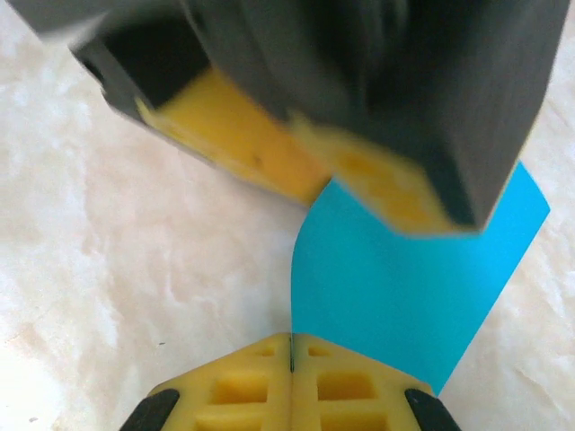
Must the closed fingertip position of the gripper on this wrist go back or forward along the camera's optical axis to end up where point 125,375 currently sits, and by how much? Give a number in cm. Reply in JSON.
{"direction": "forward", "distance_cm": 2.6}

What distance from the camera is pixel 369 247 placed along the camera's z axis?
0.504ft

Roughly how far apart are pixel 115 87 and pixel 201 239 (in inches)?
2.87

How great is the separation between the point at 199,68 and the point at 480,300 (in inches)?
6.08

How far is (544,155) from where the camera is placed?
205mm

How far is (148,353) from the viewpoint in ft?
0.405

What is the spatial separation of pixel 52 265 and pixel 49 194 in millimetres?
27

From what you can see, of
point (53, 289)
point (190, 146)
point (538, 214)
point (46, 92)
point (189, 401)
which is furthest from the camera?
point (538, 214)

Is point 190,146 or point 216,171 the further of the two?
point 216,171

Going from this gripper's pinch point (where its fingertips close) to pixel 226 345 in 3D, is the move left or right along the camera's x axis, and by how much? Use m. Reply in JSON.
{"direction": "left", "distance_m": 0.023}

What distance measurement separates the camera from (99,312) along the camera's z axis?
0.124m

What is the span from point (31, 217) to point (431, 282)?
0.535 feet

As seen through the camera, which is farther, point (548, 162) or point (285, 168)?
point (548, 162)

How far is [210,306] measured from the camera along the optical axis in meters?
0.134

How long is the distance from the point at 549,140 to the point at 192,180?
8.22 inches

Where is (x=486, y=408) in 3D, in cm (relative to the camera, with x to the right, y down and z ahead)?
(8.4, 8.0, 14.8)

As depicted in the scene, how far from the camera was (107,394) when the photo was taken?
117 mm

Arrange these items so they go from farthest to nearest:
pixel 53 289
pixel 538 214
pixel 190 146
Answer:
pixel 538 214, pixel 53 289, pixel 190 146

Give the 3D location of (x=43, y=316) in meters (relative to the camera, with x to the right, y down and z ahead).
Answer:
(-0.083, 0.033, 0.119)

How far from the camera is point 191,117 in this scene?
82 mm

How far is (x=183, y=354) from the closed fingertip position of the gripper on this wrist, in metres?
0.052

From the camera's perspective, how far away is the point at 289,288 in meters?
0.143

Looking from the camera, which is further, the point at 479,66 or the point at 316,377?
the point at 316,377

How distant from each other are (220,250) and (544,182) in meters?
0.184

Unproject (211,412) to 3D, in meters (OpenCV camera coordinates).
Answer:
(-0.013, 0.032, 0.058)

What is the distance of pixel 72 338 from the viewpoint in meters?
0.119

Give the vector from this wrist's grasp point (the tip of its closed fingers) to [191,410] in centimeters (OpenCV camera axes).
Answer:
(-1.7, -0.3, -3.5)
